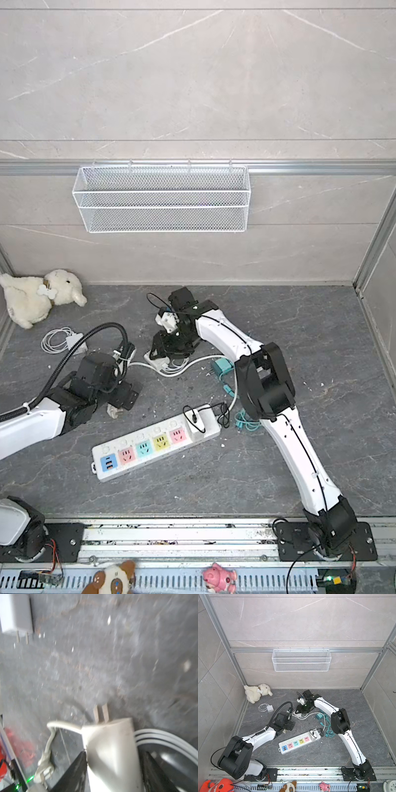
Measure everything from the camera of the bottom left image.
Which way should you move, and how far in each direction, so you point directly at the prongs at (x=105, y=713)? Measure in m. Return JSON. Use signs: + is right and down.
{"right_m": -0.008, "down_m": -0.017}
What's the approach distance from the fingertips to the prongs at (x=105, y=713)? Measure in m. Return JSON.
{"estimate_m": 0.033}
